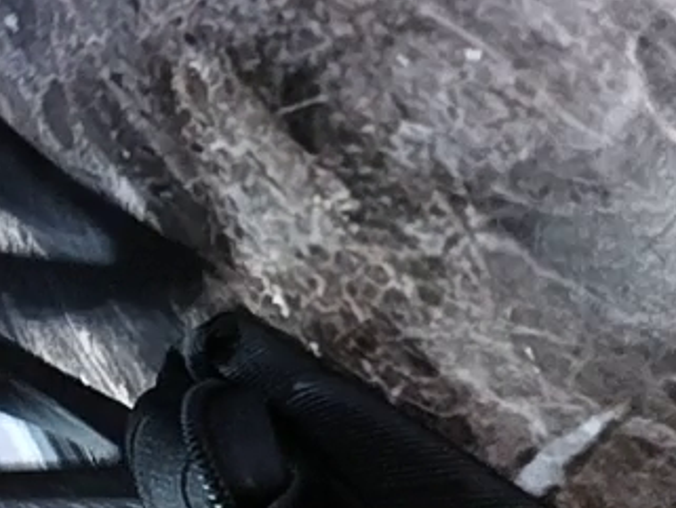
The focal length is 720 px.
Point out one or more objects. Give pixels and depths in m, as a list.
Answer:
- small tight coil (226, 452): 0.089 m

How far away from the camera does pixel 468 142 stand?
0.067 m

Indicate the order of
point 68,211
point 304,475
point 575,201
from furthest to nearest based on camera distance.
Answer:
1. point 68,211
2. point 304,475
3. point 575,201

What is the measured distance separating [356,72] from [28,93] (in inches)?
4.37

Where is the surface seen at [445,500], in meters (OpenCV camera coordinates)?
(0.013, 0.028, 0.080)

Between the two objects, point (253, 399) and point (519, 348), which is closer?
point (519, 348)

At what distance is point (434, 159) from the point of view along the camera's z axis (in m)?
0.071

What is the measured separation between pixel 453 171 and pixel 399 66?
0.039ft

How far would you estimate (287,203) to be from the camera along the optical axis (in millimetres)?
92

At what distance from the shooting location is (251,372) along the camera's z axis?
101mm

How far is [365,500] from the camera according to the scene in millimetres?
88

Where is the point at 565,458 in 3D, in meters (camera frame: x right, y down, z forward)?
(0.024, 0.021, 0.071)

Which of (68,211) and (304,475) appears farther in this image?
(68,211)

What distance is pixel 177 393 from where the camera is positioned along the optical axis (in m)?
0.106

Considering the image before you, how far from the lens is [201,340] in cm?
10.6

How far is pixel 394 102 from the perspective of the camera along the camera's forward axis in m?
0.072

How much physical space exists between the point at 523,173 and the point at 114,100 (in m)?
0.082

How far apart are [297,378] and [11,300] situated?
4.0 cm
